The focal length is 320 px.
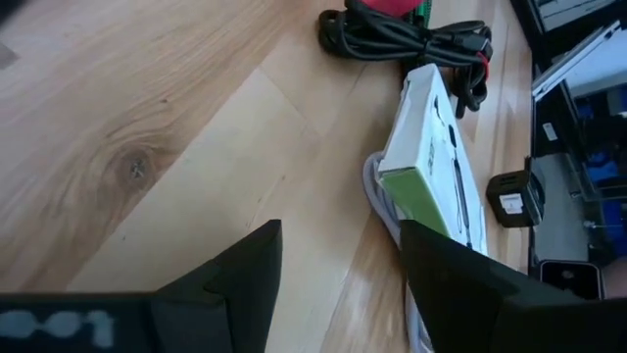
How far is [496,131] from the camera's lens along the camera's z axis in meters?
0.328

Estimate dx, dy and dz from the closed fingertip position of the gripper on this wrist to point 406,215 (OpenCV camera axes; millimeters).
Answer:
(28, -4, 22)

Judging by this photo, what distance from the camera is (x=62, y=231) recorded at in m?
0.078

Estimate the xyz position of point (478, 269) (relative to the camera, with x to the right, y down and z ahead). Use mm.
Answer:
(36, 20, 70)

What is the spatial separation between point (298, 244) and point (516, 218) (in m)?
0.226

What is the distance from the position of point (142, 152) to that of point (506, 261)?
299 millimetres

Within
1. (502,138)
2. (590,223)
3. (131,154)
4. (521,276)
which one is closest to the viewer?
(521,276)

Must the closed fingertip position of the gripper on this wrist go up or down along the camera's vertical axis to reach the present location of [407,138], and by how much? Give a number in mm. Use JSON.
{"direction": "up", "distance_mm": 36}

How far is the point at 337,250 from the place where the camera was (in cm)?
14.1

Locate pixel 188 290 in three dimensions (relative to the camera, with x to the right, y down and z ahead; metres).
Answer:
(-0.025, 0.021, 0.061)

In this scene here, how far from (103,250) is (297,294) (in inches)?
2.67

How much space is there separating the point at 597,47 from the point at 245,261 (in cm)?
63.5

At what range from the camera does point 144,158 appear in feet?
0.307

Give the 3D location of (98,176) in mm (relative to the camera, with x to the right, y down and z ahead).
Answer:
(-58, -1, 85)

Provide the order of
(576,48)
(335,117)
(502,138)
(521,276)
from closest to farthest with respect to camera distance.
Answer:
(521,276), (335,117), (502,138), (576,48)

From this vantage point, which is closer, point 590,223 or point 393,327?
point 393,327

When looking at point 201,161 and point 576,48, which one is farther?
point 576,48

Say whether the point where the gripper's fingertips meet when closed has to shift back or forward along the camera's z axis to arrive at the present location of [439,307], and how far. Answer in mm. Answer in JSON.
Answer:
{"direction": "back", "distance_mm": 29}

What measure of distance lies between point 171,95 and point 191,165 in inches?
0.92

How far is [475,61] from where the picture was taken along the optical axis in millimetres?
221

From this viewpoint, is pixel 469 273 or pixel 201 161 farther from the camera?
pixel 201 161

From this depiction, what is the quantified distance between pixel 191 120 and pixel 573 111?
745mm

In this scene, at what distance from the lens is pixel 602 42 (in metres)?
0.473

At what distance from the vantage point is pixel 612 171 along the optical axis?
4.325 m

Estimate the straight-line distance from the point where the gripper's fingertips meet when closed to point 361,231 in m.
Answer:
0.047

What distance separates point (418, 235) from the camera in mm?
91

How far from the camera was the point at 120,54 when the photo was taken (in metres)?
0.094
